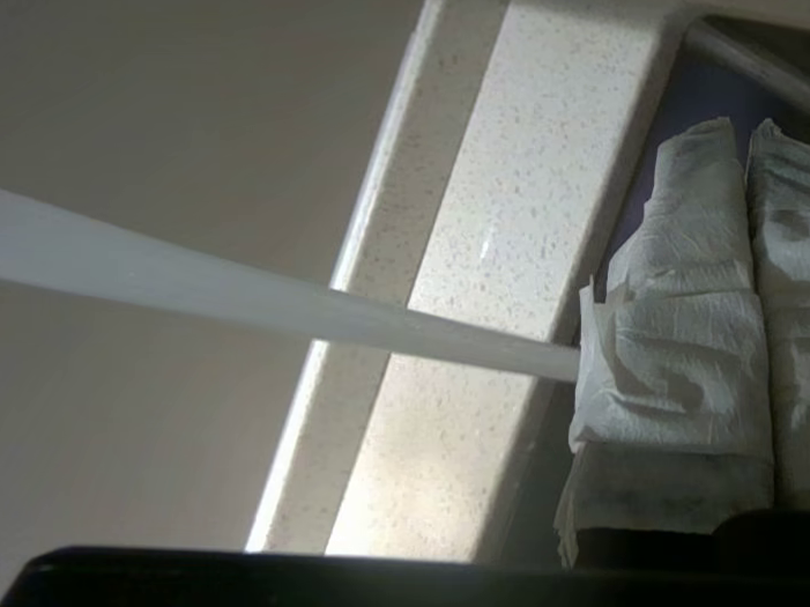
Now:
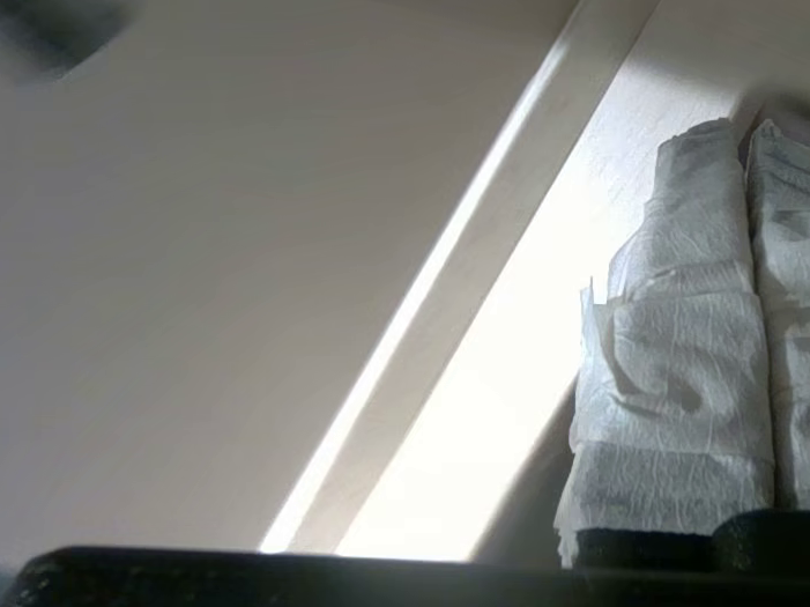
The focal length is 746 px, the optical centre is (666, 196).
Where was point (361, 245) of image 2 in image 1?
[259, 258]
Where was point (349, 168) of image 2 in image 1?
[223, 176]
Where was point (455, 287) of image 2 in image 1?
[378, 279]
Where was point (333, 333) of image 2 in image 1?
[251, 359]
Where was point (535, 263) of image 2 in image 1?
[462, 237]
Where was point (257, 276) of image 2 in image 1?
[144, 320]
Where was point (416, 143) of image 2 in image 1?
[296, 133]
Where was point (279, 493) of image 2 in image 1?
[233, 535]
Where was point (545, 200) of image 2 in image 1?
[457, 166]
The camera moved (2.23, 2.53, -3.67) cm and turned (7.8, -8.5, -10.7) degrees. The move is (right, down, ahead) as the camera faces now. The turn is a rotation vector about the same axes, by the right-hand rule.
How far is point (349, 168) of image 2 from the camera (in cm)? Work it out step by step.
Same point in image 1: (223, 176)
Lens distortion: small
With the camera's turn undone = (223, 176) rotated by (-7.8, 8.5, 10.7) degrees = (363, 209)
Shift in y = 209 − 168 = 41 px
Pixels from centre = 209 − 196 = 13 px
Depth = (focal length × move down − pixels from centre × move ahead) / shift = (746 × 2.53 − 13 × (-3.67)) / 41 = (1887.38 − (-47.71)) / 41 = 1935.09 / 41 = 47.2 cm
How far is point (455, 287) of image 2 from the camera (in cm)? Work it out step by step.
Same point in image 1: (378, 279)
Lens distortion: small
With the camera's turn undone = (378, 279) rotated by (-7.8, 8.5, 10.7) degrees = (475, 333)
Shift in y = 333 − 287 = 46 px
Pixels from centre = 333 − 196 = 137 px
Depth = (focal length × move down − pixels from centre × move ahead) / shift = (746 × 2.53 − 137 × (-3.67)) / 46 = (1887.38 − (-502.79)) / 46 = 2390.17 / 46 = 52.0 cm
